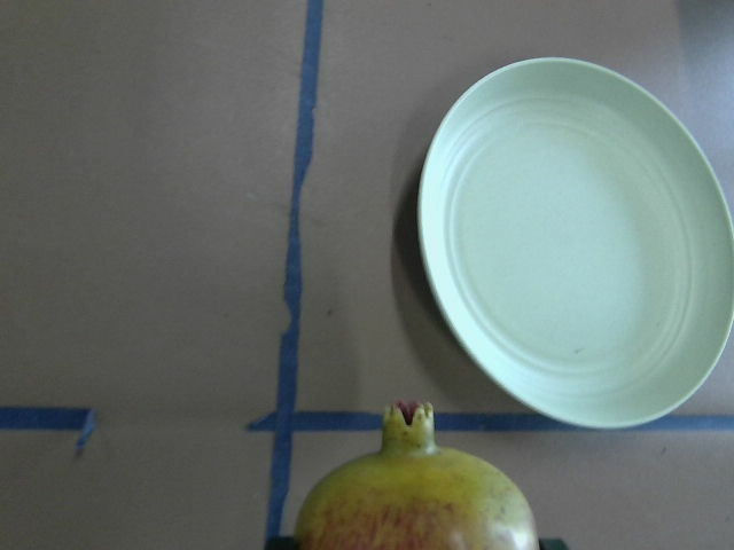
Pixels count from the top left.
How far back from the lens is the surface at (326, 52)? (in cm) Approximately 32.7 centimetres.
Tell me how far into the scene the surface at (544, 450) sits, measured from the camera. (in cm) 31.7 centimetres or so.
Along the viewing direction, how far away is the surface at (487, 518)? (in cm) 13.9 centimetres or so.
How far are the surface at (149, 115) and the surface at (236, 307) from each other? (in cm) My estimate is 11.5 centimetres.
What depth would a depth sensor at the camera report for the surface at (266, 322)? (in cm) I'd say 28.4 centimetres.
